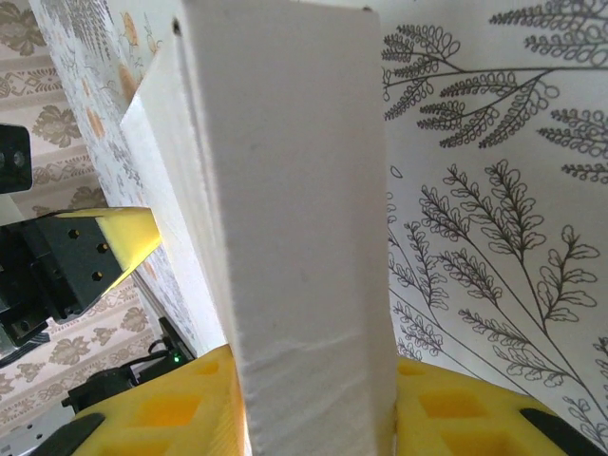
1. Would you say pixel (427,209) sits under 20 centimetres away from the camera?
yes
2. How far apart, point to point, are pixel (41,28) and pixel (130,253)? Round it. Spell it out.
forty-five centimetres
3. Pixel (391,211) to pixel (488,282), how far? Round it. Spell it out.
three centimetres
